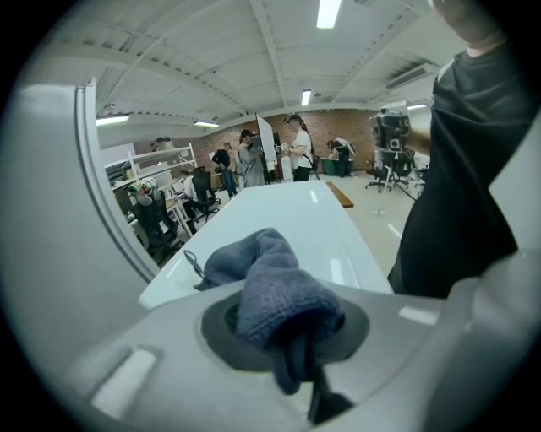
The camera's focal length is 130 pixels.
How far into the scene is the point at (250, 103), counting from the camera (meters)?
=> Around 3.259 m.
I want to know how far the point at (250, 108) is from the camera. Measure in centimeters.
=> 365.6 cm from the camera.
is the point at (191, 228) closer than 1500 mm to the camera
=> no
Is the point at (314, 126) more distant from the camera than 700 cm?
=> no
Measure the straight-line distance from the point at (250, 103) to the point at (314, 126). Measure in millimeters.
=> I get 2321 mm.
